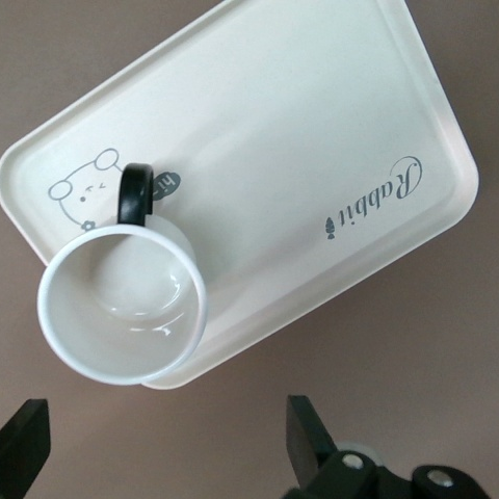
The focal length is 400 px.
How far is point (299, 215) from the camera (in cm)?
30.7
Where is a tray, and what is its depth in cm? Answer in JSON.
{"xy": [296, 156], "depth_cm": 29.6}
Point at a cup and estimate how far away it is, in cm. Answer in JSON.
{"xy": [122, 305], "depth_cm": 31.4}
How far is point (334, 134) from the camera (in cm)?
29.3
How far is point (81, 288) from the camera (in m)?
0.286
